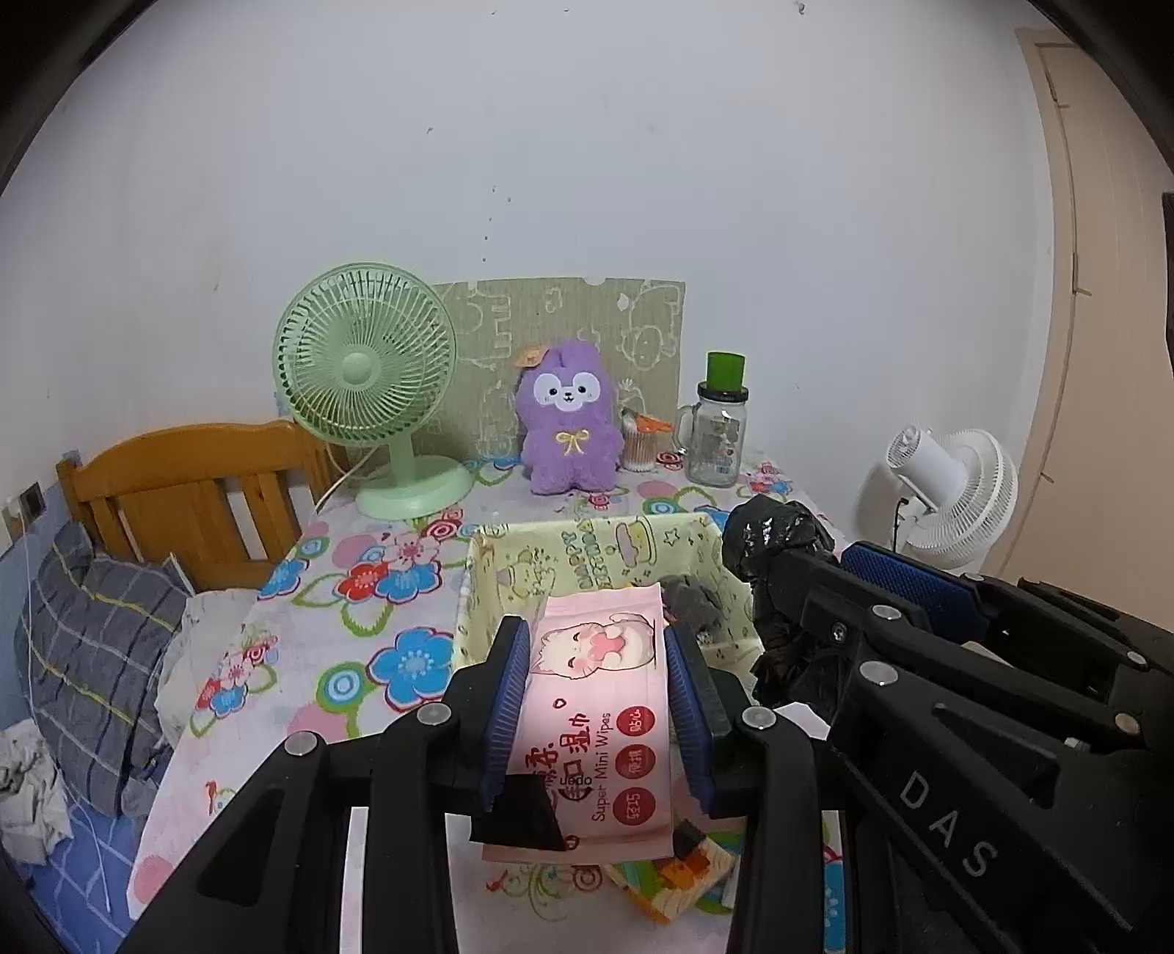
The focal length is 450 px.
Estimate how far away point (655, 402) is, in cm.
71.1
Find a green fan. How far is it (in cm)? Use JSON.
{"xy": [365, 346], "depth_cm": 40.0}
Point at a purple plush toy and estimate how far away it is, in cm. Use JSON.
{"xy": [572, 445], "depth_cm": 58.6}
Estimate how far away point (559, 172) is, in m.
0.515
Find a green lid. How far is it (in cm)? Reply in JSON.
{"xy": [723, 369], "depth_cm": 56.0}
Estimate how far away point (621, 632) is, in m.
0.123
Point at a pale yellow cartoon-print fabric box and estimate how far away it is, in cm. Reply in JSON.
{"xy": [519, 564], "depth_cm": 36.3}
